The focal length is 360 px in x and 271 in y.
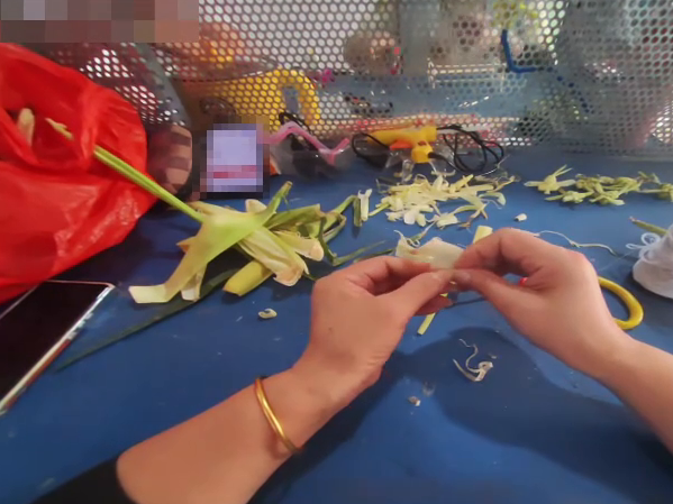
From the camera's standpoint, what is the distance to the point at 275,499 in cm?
20.6

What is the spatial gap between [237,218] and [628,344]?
1.210ft

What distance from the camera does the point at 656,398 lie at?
0.492 feet

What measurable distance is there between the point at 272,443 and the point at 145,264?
0.338 meters

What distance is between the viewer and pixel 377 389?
0.260m

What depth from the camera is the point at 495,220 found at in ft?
1.420

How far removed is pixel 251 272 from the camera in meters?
0.380

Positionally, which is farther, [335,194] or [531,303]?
[335,194]

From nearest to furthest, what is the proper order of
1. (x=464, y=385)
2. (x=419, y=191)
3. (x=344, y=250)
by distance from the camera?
(x=464, y=385) → (x=344, y=250) → (x=419, y=191)

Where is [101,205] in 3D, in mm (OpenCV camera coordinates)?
(-207, -49, 394)

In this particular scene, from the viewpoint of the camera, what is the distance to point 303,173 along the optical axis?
559 millimetres

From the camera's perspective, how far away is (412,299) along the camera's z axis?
20.1cm

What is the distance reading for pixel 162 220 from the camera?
513 millimetres

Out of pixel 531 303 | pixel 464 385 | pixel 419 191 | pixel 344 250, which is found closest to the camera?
pixel 531 303

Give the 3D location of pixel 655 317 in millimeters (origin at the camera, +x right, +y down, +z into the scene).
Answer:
(297, 76, 273)

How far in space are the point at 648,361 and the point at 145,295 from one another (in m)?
0.417

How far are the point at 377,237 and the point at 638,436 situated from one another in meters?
0.350

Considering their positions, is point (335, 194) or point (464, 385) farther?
point (335, 194)

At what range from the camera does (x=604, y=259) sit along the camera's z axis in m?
0.343

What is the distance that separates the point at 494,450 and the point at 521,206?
1.268ft

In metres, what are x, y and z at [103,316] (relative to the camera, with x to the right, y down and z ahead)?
(-0.212, 0.084, 0.375)

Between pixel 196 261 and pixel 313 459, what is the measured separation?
0.266m
